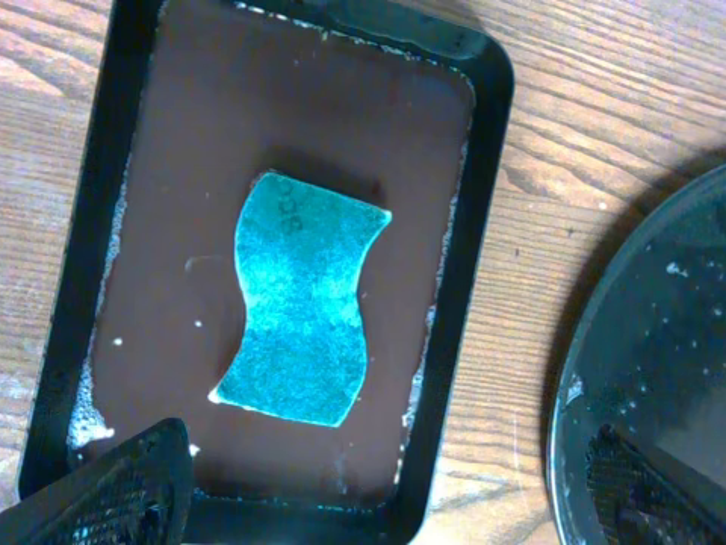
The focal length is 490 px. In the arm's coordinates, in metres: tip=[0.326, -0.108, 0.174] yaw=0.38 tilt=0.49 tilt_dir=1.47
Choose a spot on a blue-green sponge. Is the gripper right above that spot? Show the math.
Blue-green sponge: pixel (304, 294)
Where the gripper would land: (311, 328)
Offset right in the picture ≈ -0.004 m
Offset up in the picture ≈ 0.018 m
Picture right, in the arm's axes = (cos(yaw), sin(yaw)) = (cos(0.38), sin(0.38)) = (0.929, 0.371)
Picture up, in the arm's axes = (-sin(yaw), cos(yaw)) = (-0.371, 0.929)
Move = offset right × picture right + offset up × picture up = -0.004 × (0.929, 0.371) + 0.018 × (-0.371, 0.929) = (-0.010, 0.015) m
New position = tip + move = (0.326, -0.108) + (-0.010, 0.015) = (0.316, -0.093) m
Distance to move = √((-0.010)² + 0.015²) = 0.018 m
Lined up (within 0.02 m)? 0.018 < 0.02, so yes
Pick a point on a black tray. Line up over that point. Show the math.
Black tray: pixel (403, 303)
Where the gripper would land: (311, 328)
Offset right in the picture ≈ 0.052 m
Offset up in the picture ≈ 0.012 m
Picture right, in the arm's axes = (cos(yaw), sin(yaw)) = (cos(0.38), sin(0.38)) = (0.929, 0.371)
Picture up, in the arm's axes = (-sin(yaw), cos(yaw)) = (-0.371, 0.929)
Move = offset right × picture right + offset up × picture up = 0.052 × (0.929, 0.371) + 0.012 × (-0.371, 0.929) = (0.044, 0.030) m
New position = tip + move = (0.326, -0.108) + (0.044, 0.030) = (0.370, -0.078) m
Distance to move = √(0.044² + 0.030²) = 0.053 m
Already lined up (within 0.02 m)? 0.053 ≥ 0.02, so no
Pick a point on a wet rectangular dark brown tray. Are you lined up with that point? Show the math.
Wet rectangular dark brown tray: pixel (138, 182)
Where the gripper would land: (311, 328)
Offset right in the picture ≈ -0.087 m
Offset up in the picture ≈ 0.074 m
Picture right, in the arm's axes = (cos(yaw), sin(yaw)) = (cos(0.38), sin(0.38)) = (0.929, 0.371)
Picture up, in the arm's axes = (-sin(yaw), cos(yaw)) = (-0.371, 0.929)
Move = offset right × picture right + offset up × picture up = -0.087 × (0.929, 0.371) + 0.074 × (-0.371, 0.929) = (-0.108, 0.036) m
New position = tip + move = (0.326, -0.108) + (-0.108, 0.036) = (0.218, -0.072) m
Distance to move = √((-0.108)² + 0.036²) = 0.114 m
Lined up (within 0.02 m)? 0.114 ≥ 0.02, so no
